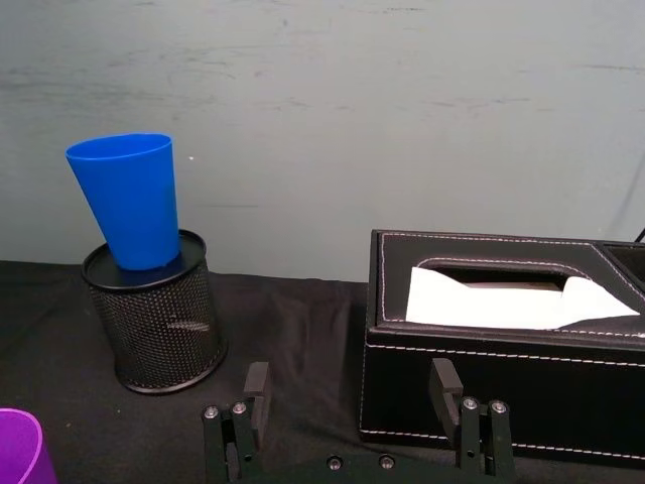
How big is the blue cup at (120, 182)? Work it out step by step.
Actual span ≈ 9.4 cm
Opposite edges: (117, 135), (128, 270)
Span in the image = √((128 - 117)² + (270 - 135)²) = 135 px
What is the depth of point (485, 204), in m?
0.684
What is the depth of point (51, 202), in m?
0.772
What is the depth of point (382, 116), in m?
0.630
